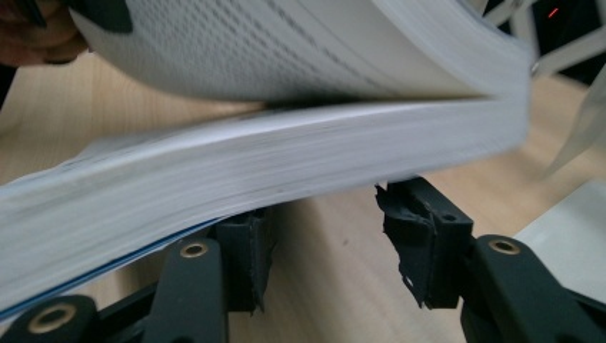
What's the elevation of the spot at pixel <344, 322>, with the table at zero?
0.0 centimeters

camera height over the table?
17.3 centimeters

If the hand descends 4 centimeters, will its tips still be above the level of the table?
yep

